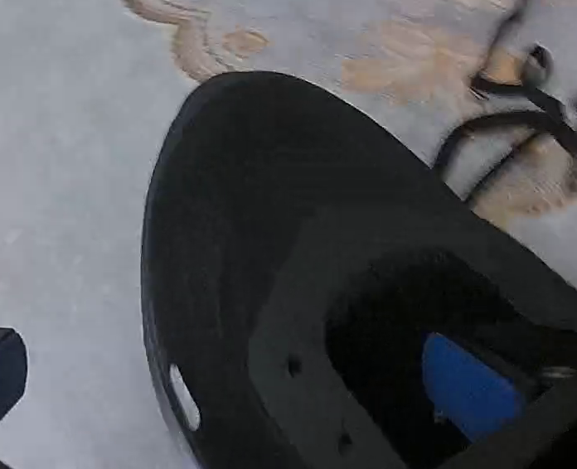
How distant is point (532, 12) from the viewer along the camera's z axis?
279mm

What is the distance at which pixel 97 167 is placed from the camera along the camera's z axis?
22.8 cm

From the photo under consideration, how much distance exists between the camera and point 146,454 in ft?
0.576

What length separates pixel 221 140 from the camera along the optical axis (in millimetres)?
165

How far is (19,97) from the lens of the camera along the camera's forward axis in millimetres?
246

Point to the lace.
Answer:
[498,118]

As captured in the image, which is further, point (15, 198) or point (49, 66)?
point (49, 66)

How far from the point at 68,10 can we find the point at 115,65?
0.173 feet

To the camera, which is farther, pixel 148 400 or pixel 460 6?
pixel 460 6

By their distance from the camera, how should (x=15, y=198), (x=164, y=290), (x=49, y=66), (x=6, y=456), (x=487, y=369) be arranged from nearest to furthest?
(x=487, y=369) < (x=164, y=290) < (x=6, y=456) < (x=15, y=198) < (x=49, y=66)

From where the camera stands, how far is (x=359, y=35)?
26.6 centimetres

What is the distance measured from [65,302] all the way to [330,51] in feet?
0.500

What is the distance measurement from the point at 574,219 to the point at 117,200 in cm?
17.3

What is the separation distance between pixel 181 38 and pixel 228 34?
21mm

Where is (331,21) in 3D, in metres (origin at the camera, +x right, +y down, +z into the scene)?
(0.021, -0.097, 0.270)

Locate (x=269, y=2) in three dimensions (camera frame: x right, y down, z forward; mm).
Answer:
(-8, -109, 276)

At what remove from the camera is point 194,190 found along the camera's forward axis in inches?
5.93

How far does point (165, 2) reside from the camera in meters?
0.277

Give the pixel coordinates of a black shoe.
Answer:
(258, 202)
